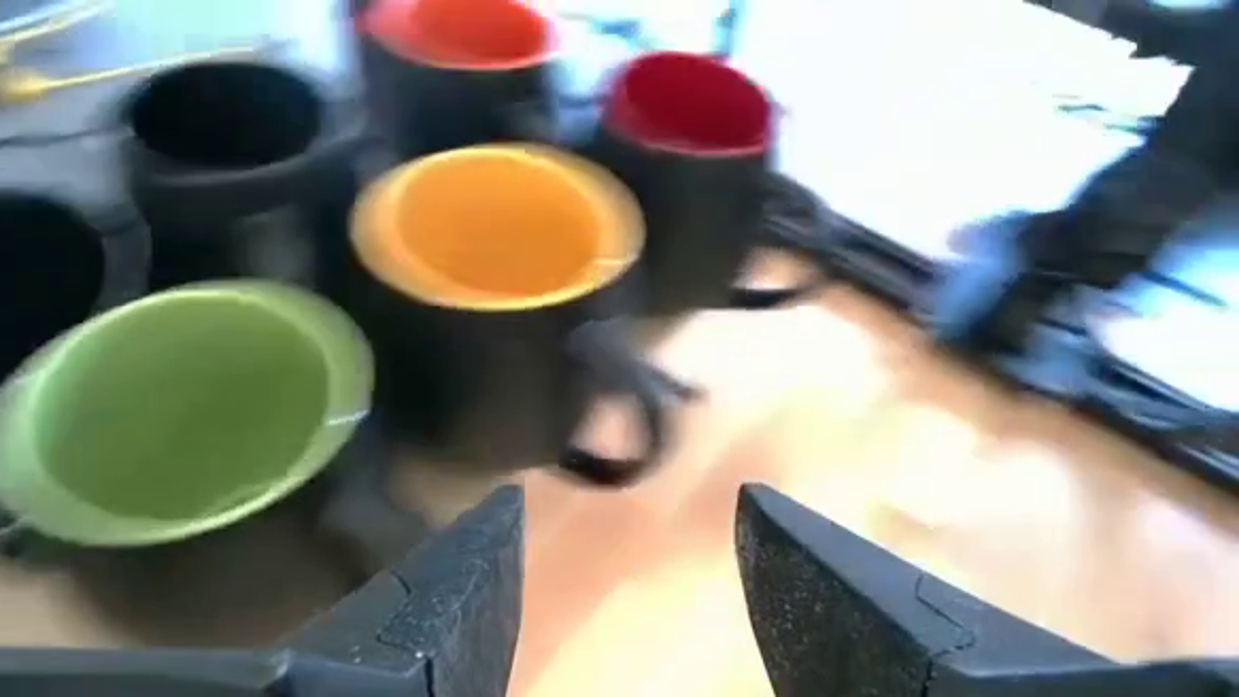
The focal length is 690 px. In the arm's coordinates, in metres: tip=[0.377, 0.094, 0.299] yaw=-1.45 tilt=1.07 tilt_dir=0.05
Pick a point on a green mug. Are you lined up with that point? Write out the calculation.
Green mug: at (179, 413)
Going straight down, the gripper lands: below the picture
Error right in the picture ~ -0.117 m
Error up in the picture ~ 0.072 m
Picture right, in the arm's axes = (cos(yaw), sin(yaw)) = (cos(-1.45), sin(-1.45)) = (0.121, -0.993)
Picture up, in the arm's axes = (-sin(yaw), cos(yaw)) = (0.993, 0.121)
Move = error right * picture right + error up * picture up = -0.117 * (0.121, -0.993) + 0.072 * (0.993, 0.121) = (0.057, 0.125) m
Target = tip + move = (0.377, 0.094) + (0.057, 0.125) = (0.434, 0.219) m
Distance to move = sqrt(0.057**2 + 0.125**2) = 0.137 m
Lined up (within 0.02 m)? 0.137 >= 0.02, so no
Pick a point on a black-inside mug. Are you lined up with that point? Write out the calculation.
Black-inside mug: at (3, 262)
Going straight down, the gripper lands: below the picture
Error right in the picture ~ -0.215 m
Error up in the picture ~ 0.149 m
Picture right, in the arm's axes = (cos(yaw), sin(yaw)) = (cos(-1.45), sin(-1.45)) = (0.121, -0.993)
Picture up, in the arm's axes = (-sin(yaw), cos(yaw)) = (0.993, 0.121)
Move = error right * picture right + error up * picture up = -0.215 * (0.121, -0.993) + 0.149 * (0.993, 0.121) = (0.122, 0.232) m
Target = tip + move = (0.377, 0.094) + (0.122, 0.232) = (0.499, 0.326) m
Distance to move = sqrt(0.122**2 + 0.232**2) = 0.262 m
Lined up (within 0.02 m)? 0.262 >= 0.02, so no
